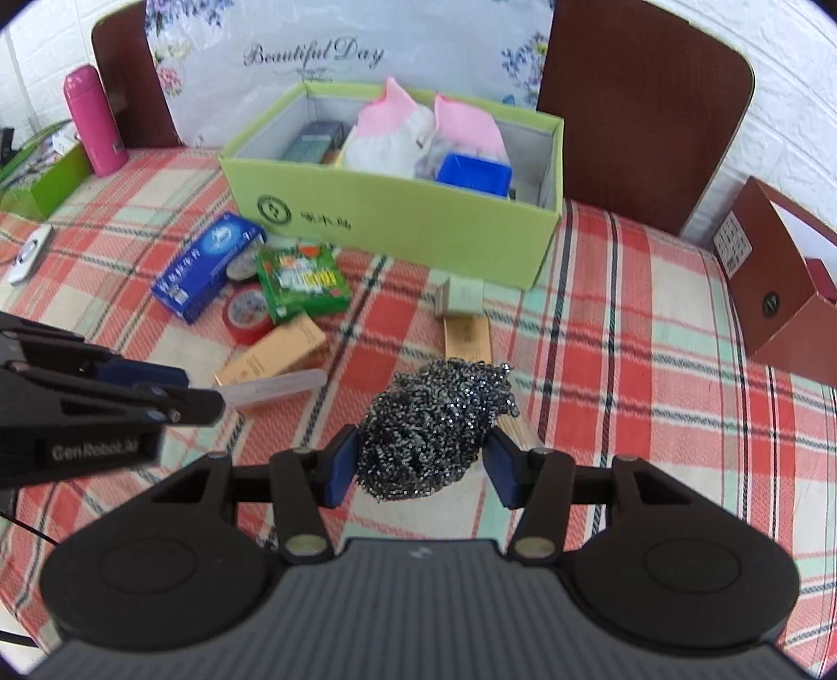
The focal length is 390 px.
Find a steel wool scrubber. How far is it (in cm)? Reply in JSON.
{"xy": [432, 429], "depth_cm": 12.4}
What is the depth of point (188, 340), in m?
0.282
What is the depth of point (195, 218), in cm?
35.2
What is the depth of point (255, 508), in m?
0.218
